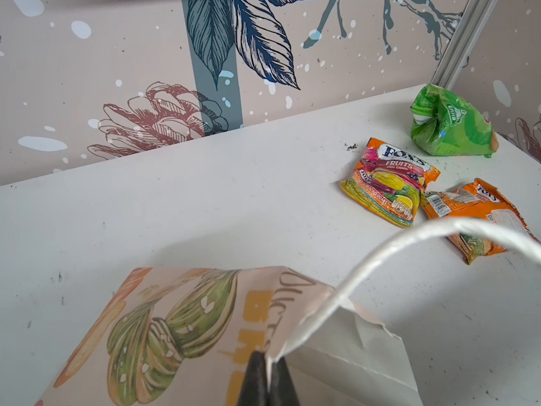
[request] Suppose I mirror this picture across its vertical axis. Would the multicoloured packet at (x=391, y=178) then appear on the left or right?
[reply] left
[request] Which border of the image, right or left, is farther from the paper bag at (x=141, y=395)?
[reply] right
